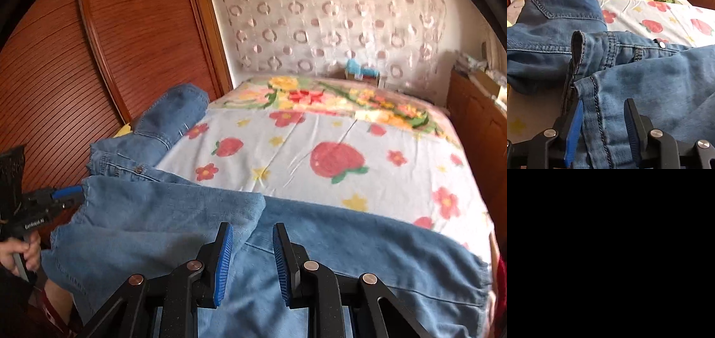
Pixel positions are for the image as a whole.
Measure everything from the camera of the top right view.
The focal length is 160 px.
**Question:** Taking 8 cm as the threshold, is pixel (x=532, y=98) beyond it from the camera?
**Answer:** Yes

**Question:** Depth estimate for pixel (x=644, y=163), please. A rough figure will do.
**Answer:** ~7 cm

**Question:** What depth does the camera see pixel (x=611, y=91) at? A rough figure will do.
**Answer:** ~14 cm

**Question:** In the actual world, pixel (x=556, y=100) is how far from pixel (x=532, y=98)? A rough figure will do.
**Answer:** ~3 cm

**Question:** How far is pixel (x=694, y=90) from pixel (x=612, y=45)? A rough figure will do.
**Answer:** ~11 cm

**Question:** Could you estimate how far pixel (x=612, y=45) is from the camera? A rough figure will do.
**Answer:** ~15 cm

